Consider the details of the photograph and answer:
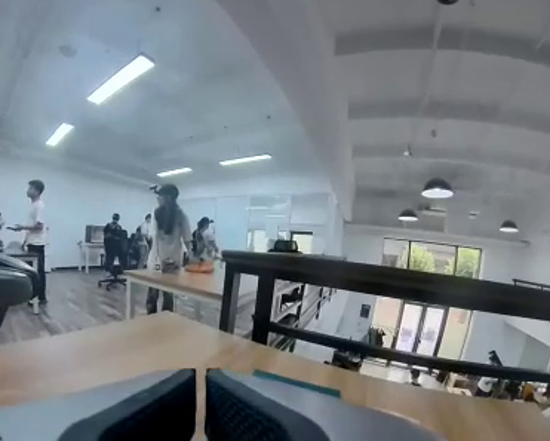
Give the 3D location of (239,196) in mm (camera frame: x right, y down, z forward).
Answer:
(-931, -650, 5986)

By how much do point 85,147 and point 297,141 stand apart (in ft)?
18.268

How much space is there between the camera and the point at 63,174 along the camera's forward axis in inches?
155.10

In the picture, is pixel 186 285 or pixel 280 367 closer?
pixel 280 367

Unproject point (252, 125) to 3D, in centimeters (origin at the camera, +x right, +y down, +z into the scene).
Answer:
(-42.8, -217.0, 503.5)

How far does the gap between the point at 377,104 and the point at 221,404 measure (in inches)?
197.57

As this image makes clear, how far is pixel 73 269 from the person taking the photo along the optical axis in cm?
402.1

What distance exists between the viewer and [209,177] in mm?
6149

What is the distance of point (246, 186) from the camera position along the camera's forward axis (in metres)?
5.977

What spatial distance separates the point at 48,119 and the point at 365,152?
7371 mm

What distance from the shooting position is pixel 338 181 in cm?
393.0

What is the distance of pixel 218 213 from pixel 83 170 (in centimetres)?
394.8

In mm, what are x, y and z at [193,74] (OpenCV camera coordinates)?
(-1193, -2491, 3311)

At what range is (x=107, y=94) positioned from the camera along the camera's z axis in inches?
85.50

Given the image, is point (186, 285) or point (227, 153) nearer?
point (186, 285)

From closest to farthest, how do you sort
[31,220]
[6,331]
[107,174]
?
[6,331]
[31,220]
[107,174]

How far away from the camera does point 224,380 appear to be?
78mm

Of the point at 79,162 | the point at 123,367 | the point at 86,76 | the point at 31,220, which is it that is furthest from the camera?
the point at 79,162

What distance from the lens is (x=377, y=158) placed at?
215.25 inches

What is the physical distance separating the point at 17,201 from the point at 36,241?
260.0 cm

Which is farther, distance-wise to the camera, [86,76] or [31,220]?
[86,76]

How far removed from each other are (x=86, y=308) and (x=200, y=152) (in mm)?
5113

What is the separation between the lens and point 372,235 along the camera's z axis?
24.192 feet
